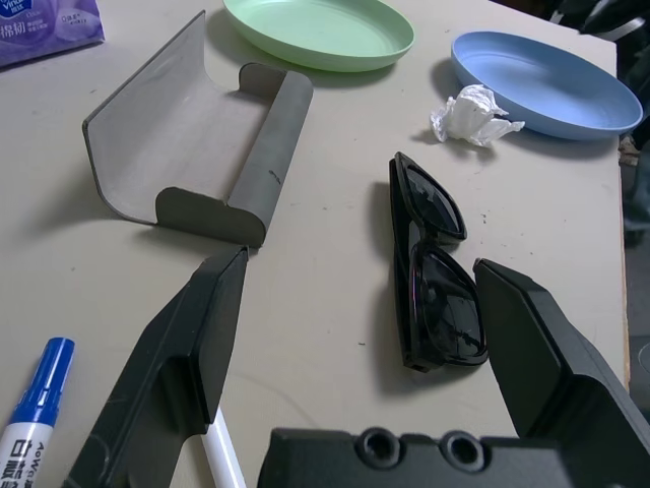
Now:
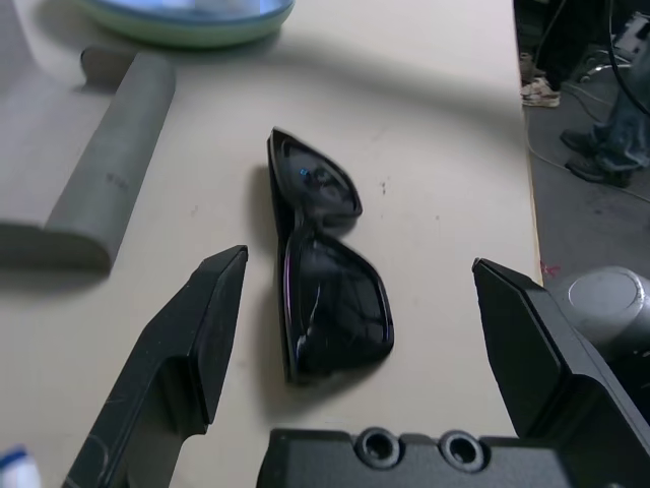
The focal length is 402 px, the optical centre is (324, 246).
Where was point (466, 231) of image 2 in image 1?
[558, 269]
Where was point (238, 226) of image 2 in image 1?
[359, 230]
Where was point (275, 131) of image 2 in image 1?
[400, 155]
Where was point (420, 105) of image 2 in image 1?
[521, 148]
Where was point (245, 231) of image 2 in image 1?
[364, 235]
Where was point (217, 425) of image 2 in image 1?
[341, 388]
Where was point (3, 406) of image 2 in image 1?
hidden
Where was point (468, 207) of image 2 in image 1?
[561, 249]
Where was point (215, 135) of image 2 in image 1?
[341, 149]
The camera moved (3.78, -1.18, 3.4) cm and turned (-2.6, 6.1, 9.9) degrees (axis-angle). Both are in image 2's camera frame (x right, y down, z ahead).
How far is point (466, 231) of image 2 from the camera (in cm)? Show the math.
In image 1: (558, 269)
Lens distortion: small
With the camera's turn undone = (558, 269) rotated by (2.6, -6.1, -9.9) degrees = (503, 215)
Disparity in x = 503 - 466 = 37 px
Pixels from centre = 503 - 324 = 179 px
Depth = (focal length · move right - pixels from centre · move ahead) / disparity = (402 · 3.78 - 179 · 3.4) / 37 = (1519.56 - 608.6) / 37 = 910.96 / 37 = 24.6 cm
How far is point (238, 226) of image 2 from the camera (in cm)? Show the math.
In image 1: (359, 230)
Lens distortion: small
With the camera's turn undone = (359, 230) rotated by (2.6, -6.1, -9.9) degrees = (312, 210)
Disparity in x = 312 - 238 = 74 px
Pixels from centre = 312 - 324 = -12 px
Depth = (focal length · move right - pixels from centre · move ahead) / disparity = (402 · 3.78 - (-12) · 3.4) / 74 = (1519.56 - (-40.8)) / 74 = 1560.36 / 74 = 21.1 cm
